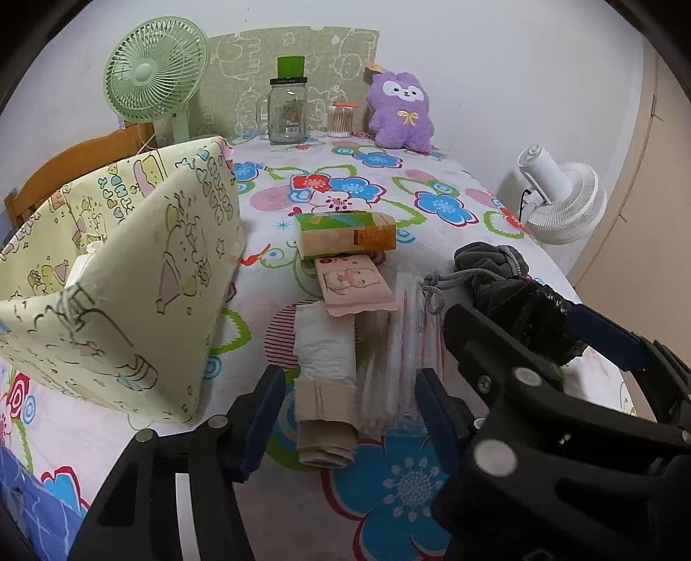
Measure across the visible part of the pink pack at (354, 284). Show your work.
True size ≈ 4.0 cm
Opposite edges: (321, 288), (385, 281)
Size in the image = √((385 - 321)² + (288 - 281)²) = 64 px
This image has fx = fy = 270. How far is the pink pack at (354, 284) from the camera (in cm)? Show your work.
Depth = focal length · true size / size in the image = 270 · 4.0 / 64 = 16.9 cm
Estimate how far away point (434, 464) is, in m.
0.111
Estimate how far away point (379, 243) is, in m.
0.194
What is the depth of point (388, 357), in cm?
14.0
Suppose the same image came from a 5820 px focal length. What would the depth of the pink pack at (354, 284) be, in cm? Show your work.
Depth = focal length · true size / size in the image = 5820 · 4.0 / 64 = 363.8 cm
